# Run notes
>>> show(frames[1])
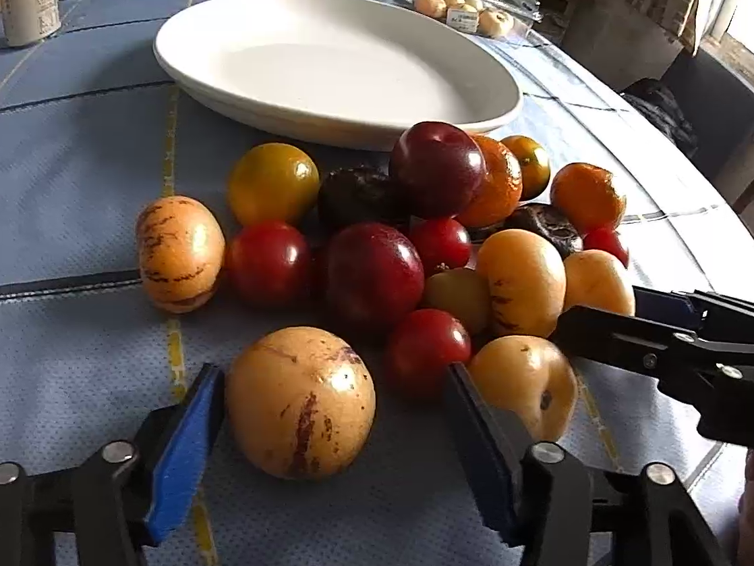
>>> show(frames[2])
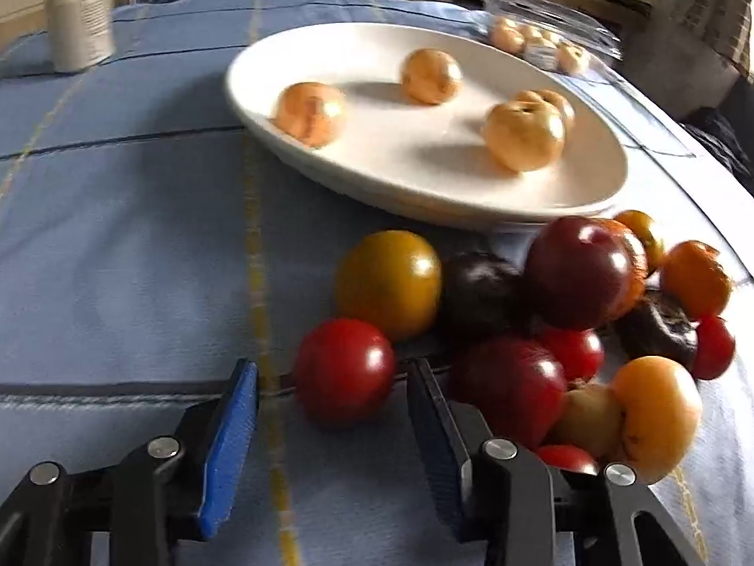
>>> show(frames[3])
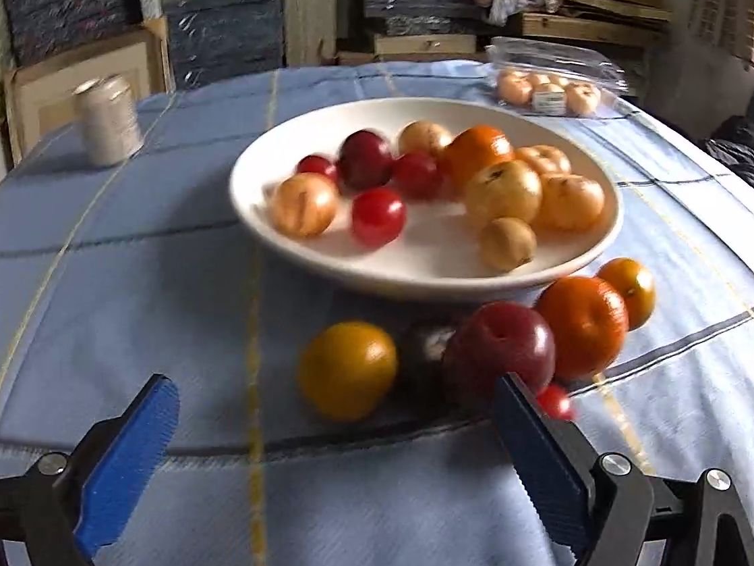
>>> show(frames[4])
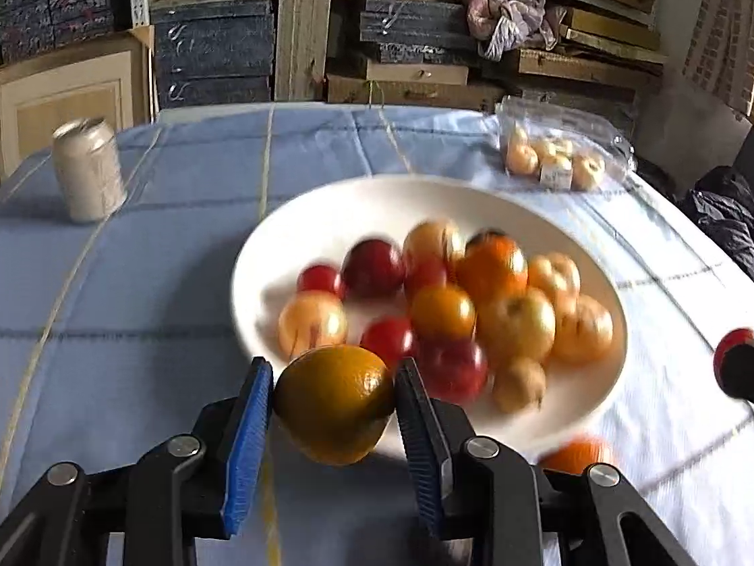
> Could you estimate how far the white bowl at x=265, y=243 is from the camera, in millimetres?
275 millimeters.
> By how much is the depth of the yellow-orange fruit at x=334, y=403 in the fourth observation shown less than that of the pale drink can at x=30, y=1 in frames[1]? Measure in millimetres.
147 millimeters.
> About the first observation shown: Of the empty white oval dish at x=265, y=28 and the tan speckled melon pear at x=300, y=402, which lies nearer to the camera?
The tan speckled melon pear.
